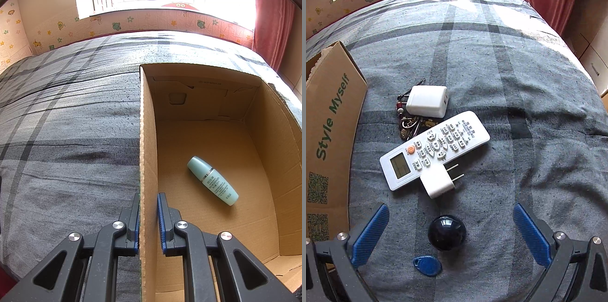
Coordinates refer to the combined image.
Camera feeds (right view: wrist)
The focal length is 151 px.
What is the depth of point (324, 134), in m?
0.13
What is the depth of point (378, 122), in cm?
20.1
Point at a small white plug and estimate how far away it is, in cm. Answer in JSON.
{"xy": [441, 181], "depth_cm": 15.5}
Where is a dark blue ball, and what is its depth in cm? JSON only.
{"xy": [447, 232], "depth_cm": 12.7}
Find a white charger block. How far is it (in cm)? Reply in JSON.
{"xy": [428, 101], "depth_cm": 18.3}
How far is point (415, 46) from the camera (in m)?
0.25
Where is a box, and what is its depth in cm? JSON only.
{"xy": [325, 137], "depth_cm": 12.8}
